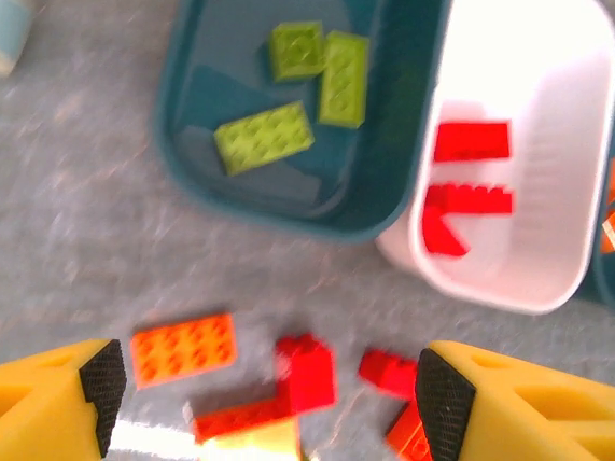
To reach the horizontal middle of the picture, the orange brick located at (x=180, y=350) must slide right.
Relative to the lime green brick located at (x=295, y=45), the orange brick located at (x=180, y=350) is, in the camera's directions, 3.0 inches to the left, 7.9 inches down and 0.6 inches back.
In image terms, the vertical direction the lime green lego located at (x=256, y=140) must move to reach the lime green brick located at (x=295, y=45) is up.
